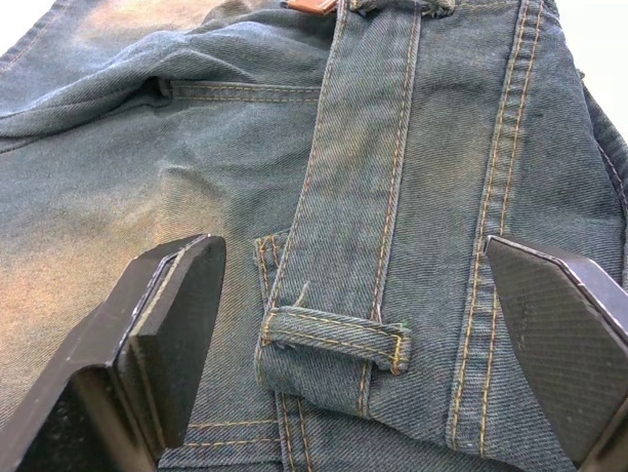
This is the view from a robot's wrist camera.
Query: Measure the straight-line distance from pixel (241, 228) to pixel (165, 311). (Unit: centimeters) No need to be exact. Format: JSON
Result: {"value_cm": 11}
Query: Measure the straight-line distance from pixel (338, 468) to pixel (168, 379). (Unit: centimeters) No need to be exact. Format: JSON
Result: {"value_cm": 8}
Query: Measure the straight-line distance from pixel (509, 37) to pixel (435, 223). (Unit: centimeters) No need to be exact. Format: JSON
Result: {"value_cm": 9}
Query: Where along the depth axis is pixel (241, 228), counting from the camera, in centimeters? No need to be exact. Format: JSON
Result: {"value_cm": 17}
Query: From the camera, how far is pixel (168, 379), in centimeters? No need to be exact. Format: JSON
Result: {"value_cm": 6}
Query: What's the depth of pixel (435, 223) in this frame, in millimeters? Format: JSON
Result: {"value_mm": 143}
